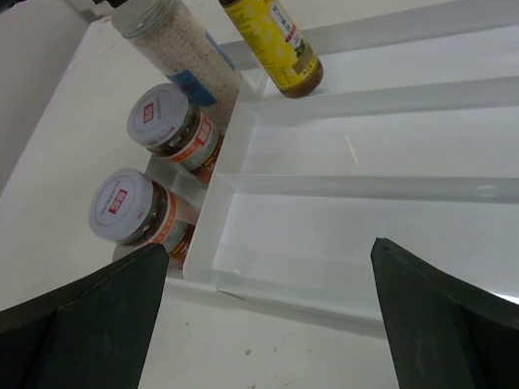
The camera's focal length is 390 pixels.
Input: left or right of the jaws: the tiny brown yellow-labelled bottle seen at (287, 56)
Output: Right.
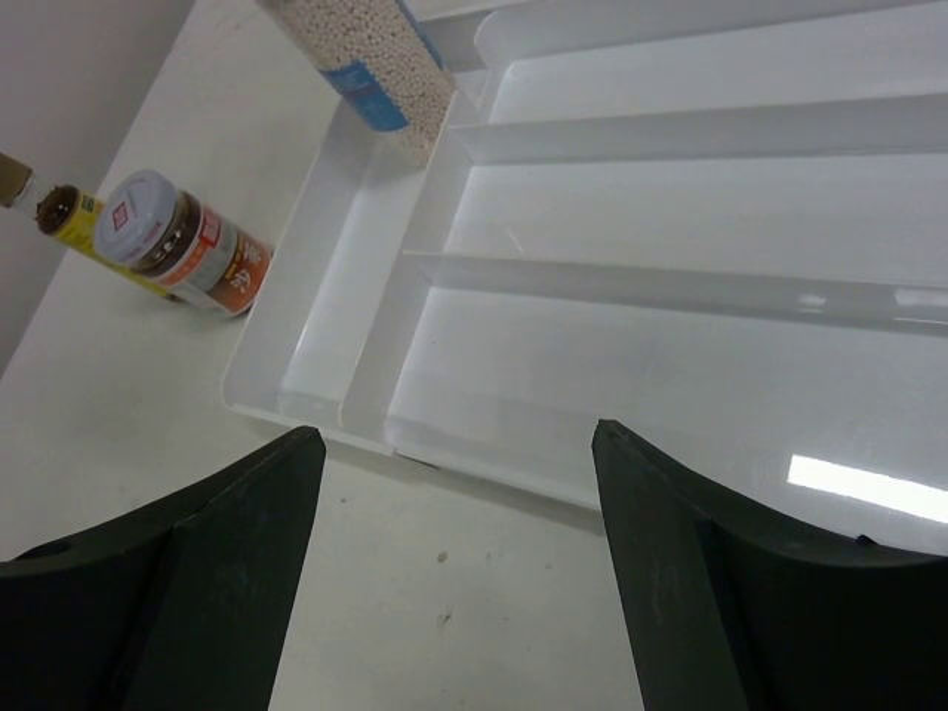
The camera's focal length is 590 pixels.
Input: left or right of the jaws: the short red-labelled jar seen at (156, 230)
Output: Left.
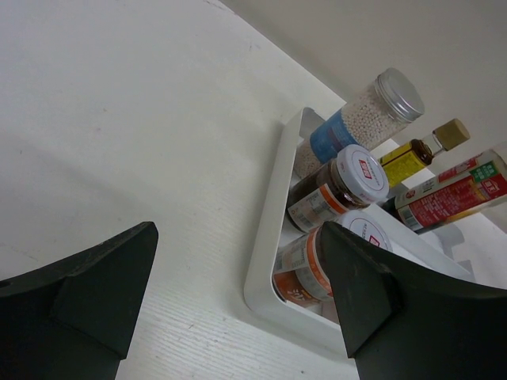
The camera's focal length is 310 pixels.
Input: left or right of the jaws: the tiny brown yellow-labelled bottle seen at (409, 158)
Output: Right.
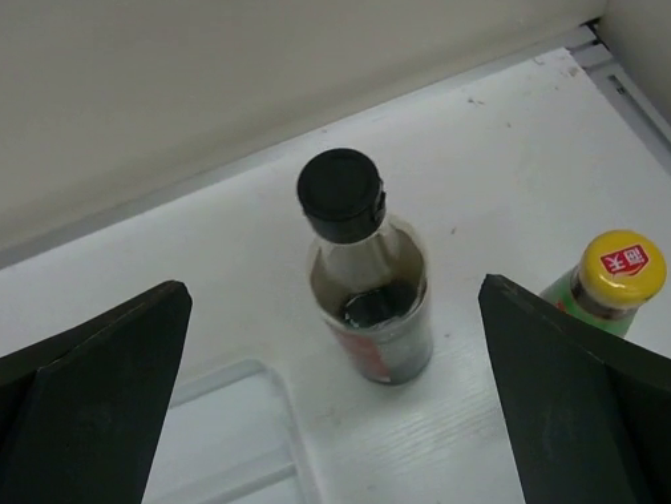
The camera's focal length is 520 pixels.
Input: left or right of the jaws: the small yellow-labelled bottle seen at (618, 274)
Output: Right.
